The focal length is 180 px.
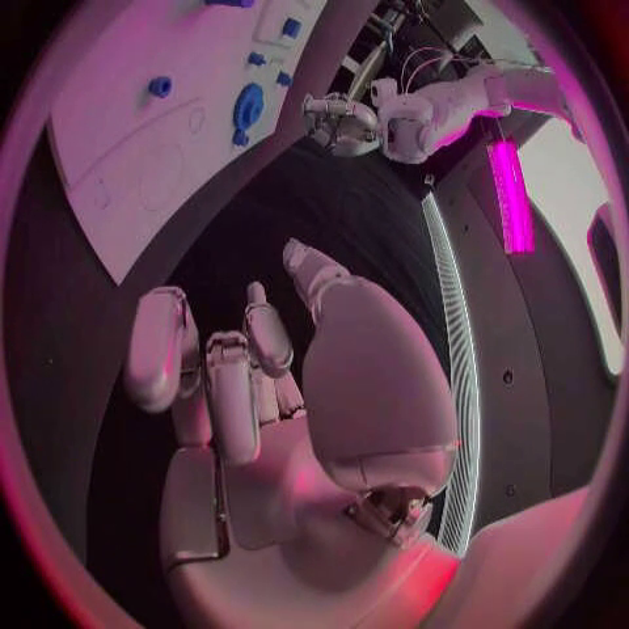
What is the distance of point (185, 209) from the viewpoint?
20.1 cm

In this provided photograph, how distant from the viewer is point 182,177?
0.512 ft

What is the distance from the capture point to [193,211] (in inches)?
8.87

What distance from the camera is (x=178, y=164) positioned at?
0.14 metres

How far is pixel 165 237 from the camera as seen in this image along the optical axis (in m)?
0.18
